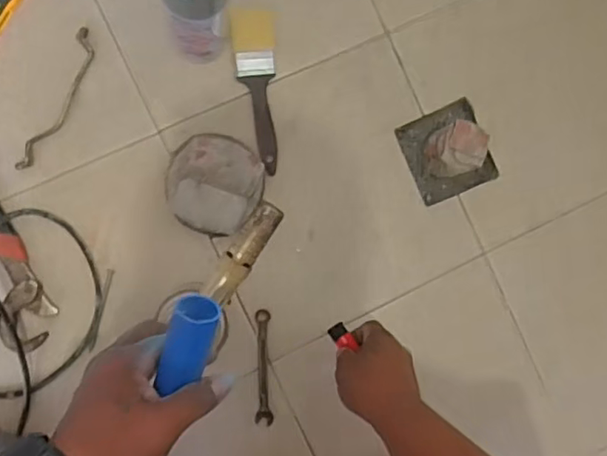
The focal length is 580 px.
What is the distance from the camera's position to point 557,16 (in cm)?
75.8

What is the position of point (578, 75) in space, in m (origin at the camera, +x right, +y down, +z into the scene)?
(0.363, -0.202, 0.762)

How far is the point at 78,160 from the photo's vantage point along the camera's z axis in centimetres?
65.5

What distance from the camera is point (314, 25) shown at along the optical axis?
2.278 ft

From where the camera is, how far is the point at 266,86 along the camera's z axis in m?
0.68

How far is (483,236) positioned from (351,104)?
0.776 feet

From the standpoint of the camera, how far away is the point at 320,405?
2.303 ft

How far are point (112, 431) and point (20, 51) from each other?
1.531 feet

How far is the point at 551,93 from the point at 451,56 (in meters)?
0.14

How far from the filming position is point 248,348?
68.6cm

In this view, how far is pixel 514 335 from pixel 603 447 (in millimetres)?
191

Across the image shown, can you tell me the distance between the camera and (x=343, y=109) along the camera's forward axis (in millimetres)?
703

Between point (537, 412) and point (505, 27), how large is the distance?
19.70 inches

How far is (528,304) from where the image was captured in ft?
2.43

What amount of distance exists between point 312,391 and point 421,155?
323 mm

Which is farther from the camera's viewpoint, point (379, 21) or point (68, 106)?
point (379, 21)

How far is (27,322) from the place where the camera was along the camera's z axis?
643mm

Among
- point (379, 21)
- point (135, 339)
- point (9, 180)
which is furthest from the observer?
point (379, 21)

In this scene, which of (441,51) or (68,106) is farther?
(441,51)

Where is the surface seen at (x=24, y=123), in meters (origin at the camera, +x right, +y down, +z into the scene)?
(-0.310, -0.117, 0.643)

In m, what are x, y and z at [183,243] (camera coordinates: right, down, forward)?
(-0.140, 0.018, 0.671)

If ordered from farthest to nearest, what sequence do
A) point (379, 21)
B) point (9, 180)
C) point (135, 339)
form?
point (379, 21)
point (9, 180)
point (135, 339)
